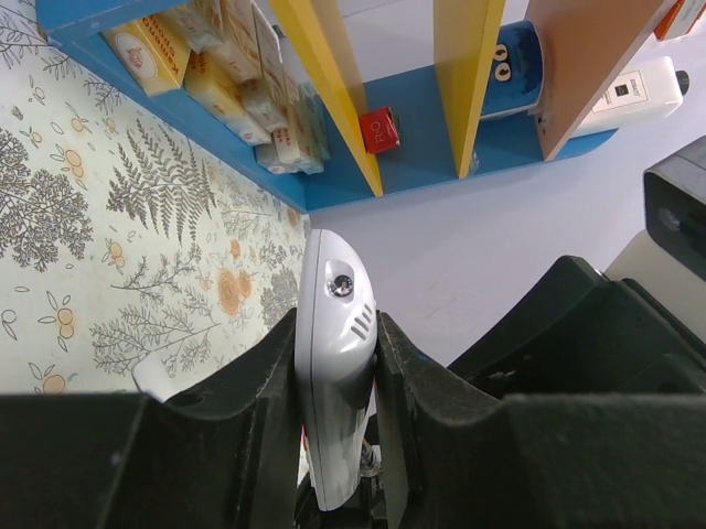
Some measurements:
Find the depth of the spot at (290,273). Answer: around 625 mm
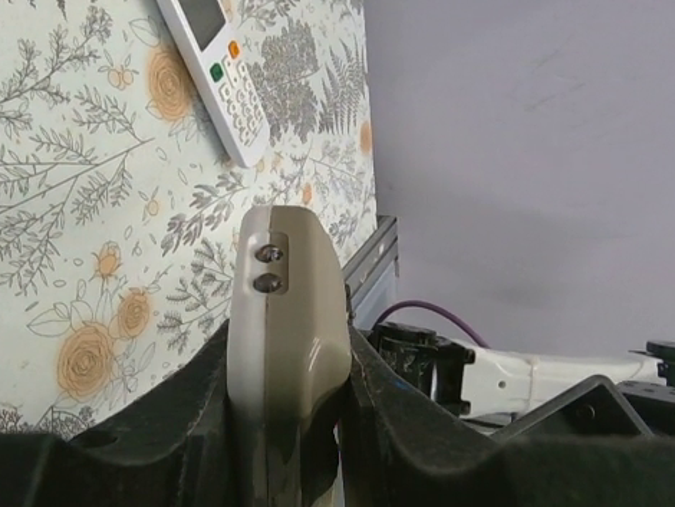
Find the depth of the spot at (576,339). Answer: around 777 mm
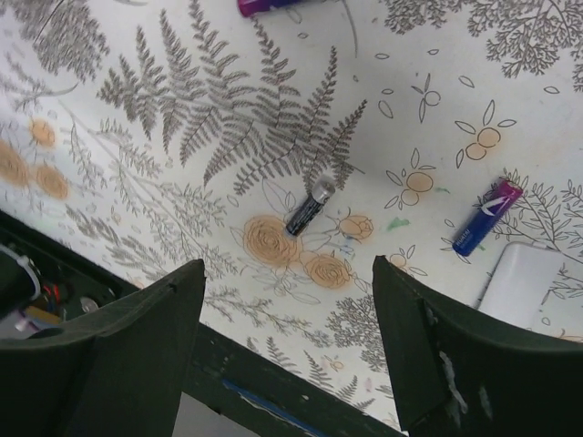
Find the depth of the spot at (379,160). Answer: around 182 mm
